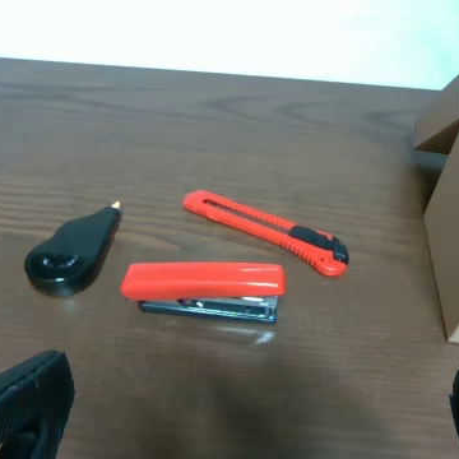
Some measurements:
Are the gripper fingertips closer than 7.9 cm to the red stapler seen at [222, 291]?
No.
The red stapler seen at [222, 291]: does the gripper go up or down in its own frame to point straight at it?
Down.
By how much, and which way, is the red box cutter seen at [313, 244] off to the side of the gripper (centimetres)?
Right 4.0 cm.
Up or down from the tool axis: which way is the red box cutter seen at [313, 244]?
Down.
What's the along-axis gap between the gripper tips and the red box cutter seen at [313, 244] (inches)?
8.4 in.
